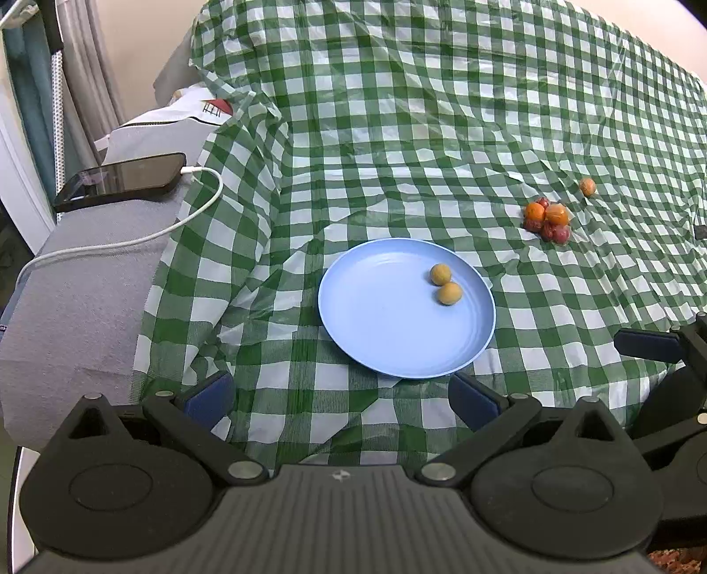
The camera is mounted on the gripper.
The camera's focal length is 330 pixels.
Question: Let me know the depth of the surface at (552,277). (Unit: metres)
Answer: 0.395

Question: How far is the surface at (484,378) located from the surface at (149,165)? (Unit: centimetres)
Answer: 42.7

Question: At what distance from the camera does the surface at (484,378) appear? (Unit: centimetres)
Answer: 31.3

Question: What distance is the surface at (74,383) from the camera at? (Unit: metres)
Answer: 0.159

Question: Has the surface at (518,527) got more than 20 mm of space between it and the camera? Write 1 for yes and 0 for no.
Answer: 1

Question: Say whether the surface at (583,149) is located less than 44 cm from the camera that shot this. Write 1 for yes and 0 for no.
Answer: 0

